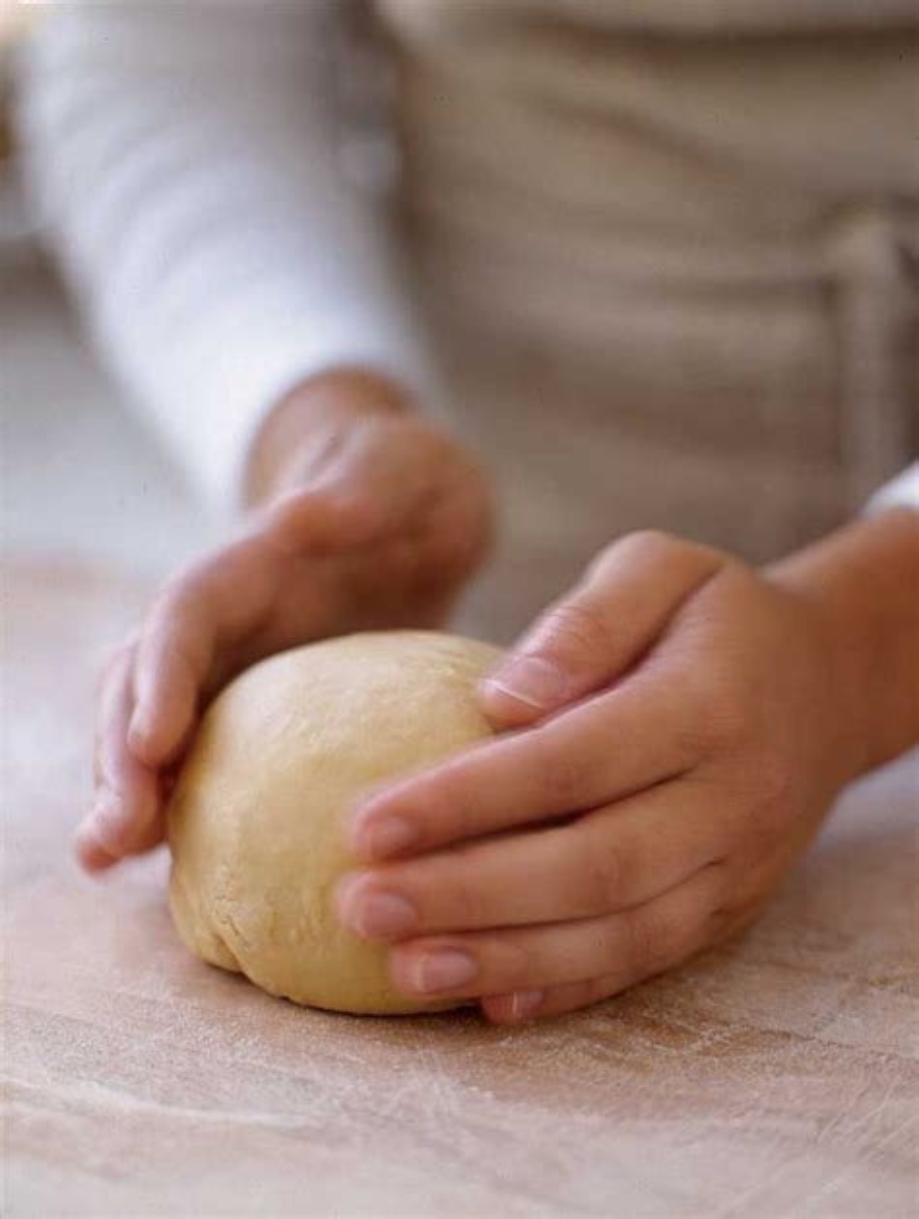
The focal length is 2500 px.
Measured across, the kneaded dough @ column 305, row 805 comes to 105 mm.
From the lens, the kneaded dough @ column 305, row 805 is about 702 mm away.
